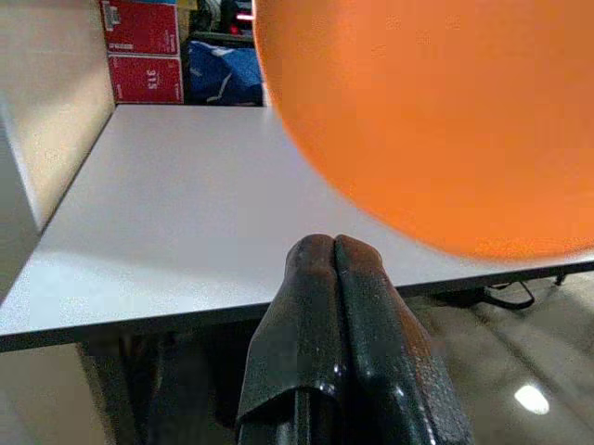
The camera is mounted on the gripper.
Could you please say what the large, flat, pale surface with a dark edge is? It is a tabletop.
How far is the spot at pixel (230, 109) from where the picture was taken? 863 mm
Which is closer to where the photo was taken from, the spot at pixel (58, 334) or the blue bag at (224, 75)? the spot at pixel (58, 334)
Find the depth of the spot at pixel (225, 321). 305 mm
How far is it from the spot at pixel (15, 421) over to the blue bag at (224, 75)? 751 mm
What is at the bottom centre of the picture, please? A dark gripper with closed fingers.
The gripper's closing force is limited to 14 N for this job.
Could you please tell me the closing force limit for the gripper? 14 N
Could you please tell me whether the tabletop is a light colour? Yes, the tabletop is white or pale grey.
